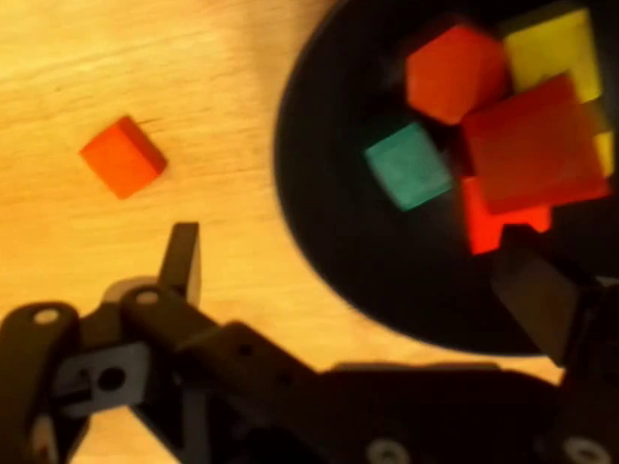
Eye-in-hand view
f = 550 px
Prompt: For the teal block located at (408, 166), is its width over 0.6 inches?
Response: yep

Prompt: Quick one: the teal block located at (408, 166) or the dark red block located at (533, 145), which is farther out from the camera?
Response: the teal block

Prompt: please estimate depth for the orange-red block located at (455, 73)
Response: 8.3 inches

